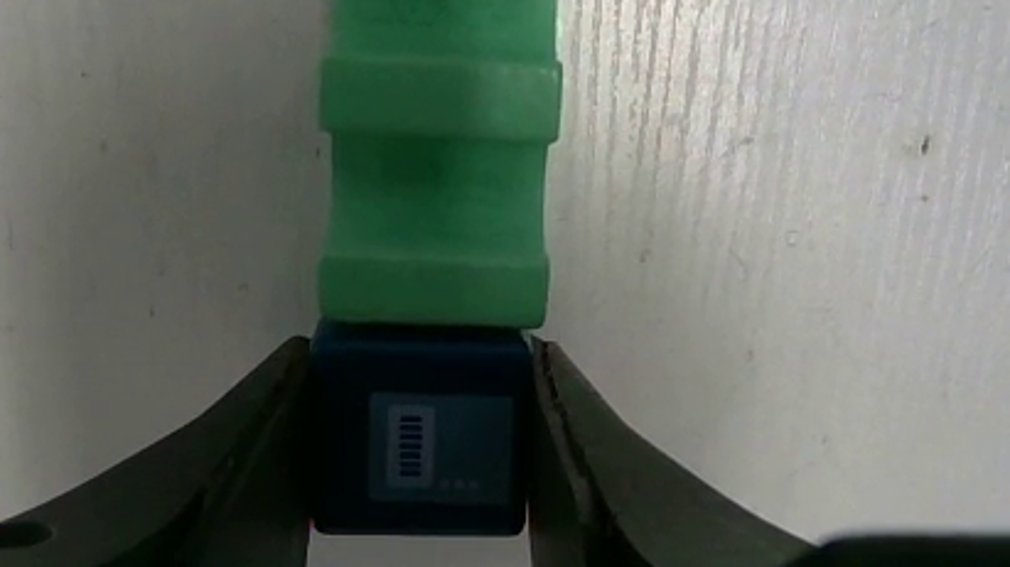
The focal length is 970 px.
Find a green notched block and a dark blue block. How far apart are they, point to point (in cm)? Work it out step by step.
Green notched block: at (441, 69), depth ≈ 11.9 cm
Dark blue block: at (423, 408), depth ≈ 12.6 cm
Offset in the image plane ≈ 4.3 cm
Depth offset = 12.6 − 11.9 = 0.7 cm
Total distance = √(offset in the image plane² + depth offset²) = √(4.3² + 0.7²) = 4.4 cm
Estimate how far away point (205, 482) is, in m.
0.09
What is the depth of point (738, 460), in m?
0.16
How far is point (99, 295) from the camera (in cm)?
15.5
